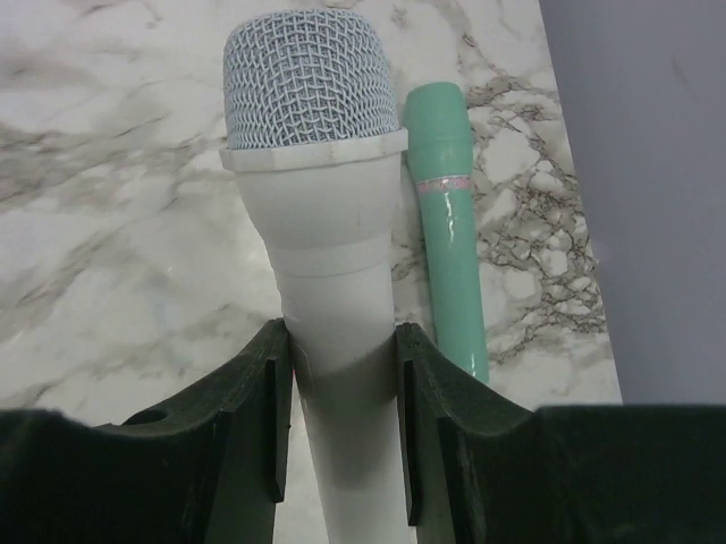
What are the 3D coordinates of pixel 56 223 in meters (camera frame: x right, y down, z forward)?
(-0.161, -0.026, 0.229)

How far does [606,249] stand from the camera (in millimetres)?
411

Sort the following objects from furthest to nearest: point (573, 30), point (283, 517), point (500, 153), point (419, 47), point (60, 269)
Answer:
point (573, 30) → point (500, 153) → point (419, 47) → point (283, 517) → point (60, 269)

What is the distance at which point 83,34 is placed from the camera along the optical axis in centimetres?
23.9

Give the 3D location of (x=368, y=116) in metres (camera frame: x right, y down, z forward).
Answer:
(0.000, -0.038, 0.105)

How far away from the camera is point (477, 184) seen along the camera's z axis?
34.0 centimetres

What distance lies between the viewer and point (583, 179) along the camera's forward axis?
408 mm

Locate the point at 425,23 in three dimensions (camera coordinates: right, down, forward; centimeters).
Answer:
(4.5, -18.7, 32.9)

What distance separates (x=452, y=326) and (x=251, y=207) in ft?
0.693

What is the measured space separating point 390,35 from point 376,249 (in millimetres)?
257

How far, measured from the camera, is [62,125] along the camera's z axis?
0.233 metres

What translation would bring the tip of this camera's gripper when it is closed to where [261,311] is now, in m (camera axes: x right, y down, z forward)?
(-0.057, 0.003, 0.121)

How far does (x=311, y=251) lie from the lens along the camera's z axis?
0.113 m

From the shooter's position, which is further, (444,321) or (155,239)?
(444,321)

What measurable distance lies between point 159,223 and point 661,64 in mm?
378

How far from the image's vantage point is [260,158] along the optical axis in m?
0.100

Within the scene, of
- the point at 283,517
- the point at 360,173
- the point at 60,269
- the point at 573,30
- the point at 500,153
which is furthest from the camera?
the point at 573,30

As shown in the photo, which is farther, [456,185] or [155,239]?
[456,185]

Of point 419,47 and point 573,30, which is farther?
point 573,30

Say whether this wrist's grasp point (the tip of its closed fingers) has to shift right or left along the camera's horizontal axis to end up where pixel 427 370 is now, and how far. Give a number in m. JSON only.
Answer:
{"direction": "right", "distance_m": 0.019}

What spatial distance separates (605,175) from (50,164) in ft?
1.363

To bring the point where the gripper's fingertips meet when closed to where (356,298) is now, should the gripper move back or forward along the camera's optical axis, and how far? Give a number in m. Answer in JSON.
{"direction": "back", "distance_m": 0.028}

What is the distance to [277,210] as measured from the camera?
107mm

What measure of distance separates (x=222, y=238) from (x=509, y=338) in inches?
8.85

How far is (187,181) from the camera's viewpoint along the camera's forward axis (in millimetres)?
257

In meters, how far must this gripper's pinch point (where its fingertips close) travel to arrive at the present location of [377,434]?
0.034

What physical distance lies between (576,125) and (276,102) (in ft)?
1.263
